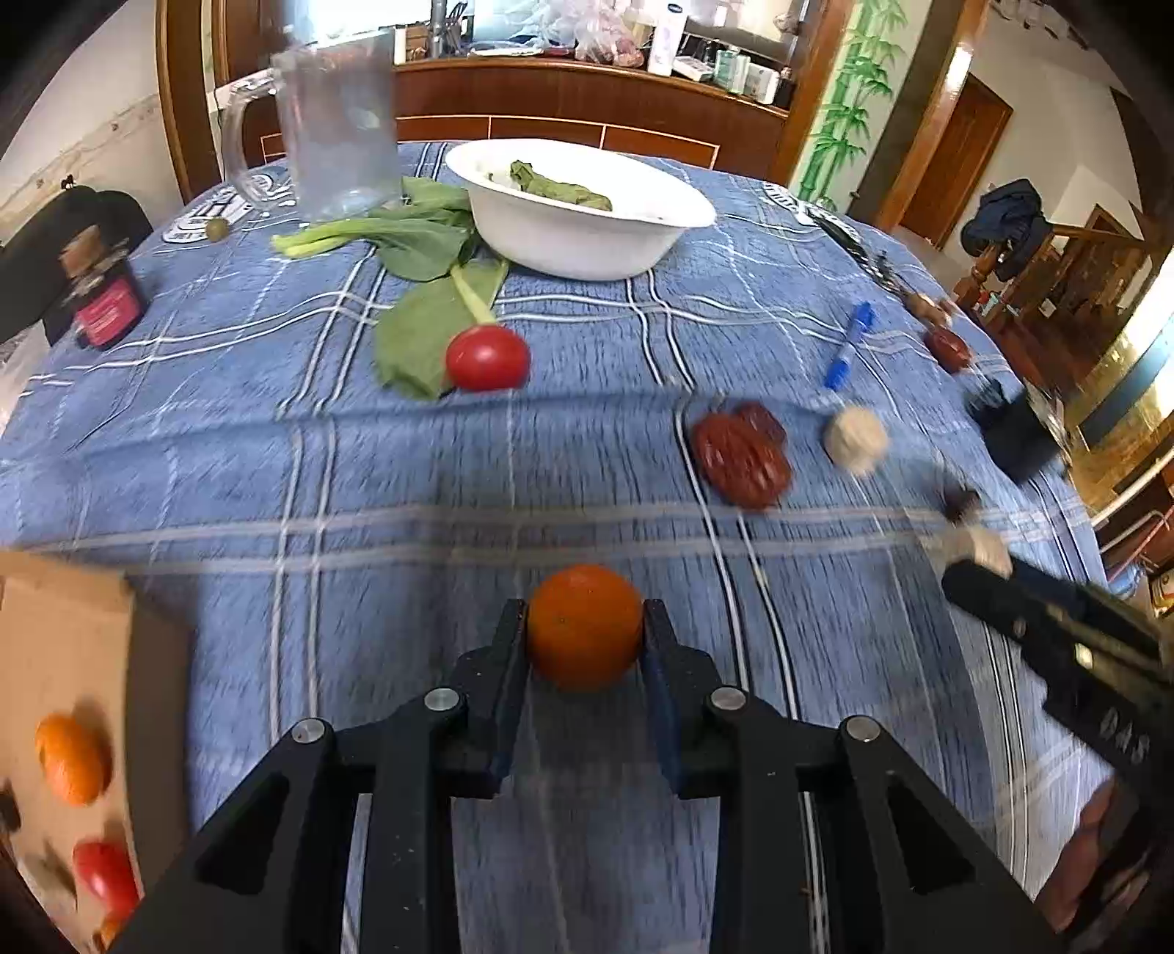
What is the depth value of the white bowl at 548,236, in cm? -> 18.9 cm
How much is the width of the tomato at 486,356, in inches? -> 1.3 in
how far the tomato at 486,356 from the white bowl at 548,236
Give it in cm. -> 7.9 cm
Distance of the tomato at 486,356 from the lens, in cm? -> 16.1 cm
